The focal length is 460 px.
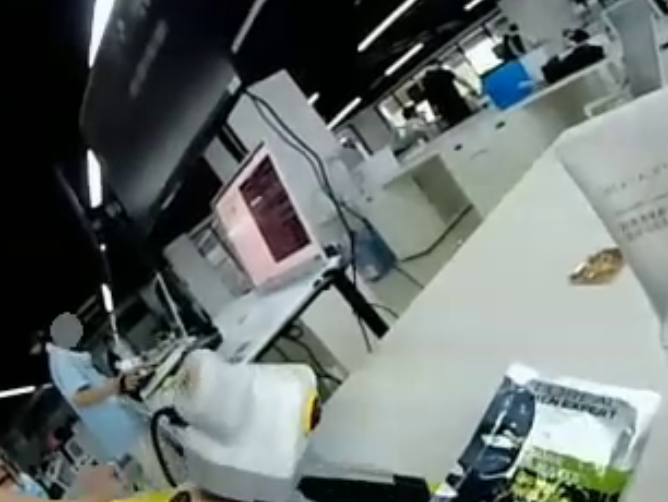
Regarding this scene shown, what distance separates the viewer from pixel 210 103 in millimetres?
679

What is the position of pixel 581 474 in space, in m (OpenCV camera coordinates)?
(0.144, 0.137, 0.226)

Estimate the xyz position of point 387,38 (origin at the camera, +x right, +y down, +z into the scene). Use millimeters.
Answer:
(533, -2668, 5349)

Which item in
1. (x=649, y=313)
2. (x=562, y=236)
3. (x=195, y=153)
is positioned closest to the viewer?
(x=649, y=313)

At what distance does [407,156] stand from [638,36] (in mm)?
2476

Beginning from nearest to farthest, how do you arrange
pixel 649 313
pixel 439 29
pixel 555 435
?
pixel 555 435 < pixel 649 313 < pixel 439 29

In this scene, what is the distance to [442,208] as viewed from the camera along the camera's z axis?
404.3 cm

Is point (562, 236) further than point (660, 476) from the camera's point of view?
Yes

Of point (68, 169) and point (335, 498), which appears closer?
point (335, 498)

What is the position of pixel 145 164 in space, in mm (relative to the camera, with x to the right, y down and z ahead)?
(-404, -182, 907)

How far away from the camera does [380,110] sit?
18.199 ft

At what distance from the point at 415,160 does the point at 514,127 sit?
1.10 m

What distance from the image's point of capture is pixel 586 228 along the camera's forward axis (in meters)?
0.54

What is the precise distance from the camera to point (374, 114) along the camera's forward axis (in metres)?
5.59

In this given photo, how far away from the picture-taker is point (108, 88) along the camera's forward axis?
87.3 centimetres

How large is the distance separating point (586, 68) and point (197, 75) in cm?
229.8

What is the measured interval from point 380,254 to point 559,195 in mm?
3489

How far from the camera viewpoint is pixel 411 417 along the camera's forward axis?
1.496 feet

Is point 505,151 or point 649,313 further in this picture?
point 505,151

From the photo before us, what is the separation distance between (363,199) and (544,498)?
12.677 feet

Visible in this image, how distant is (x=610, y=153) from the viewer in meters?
0.16

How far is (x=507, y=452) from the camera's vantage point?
263 millimetres

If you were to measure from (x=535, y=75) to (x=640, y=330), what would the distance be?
2827 millimetres
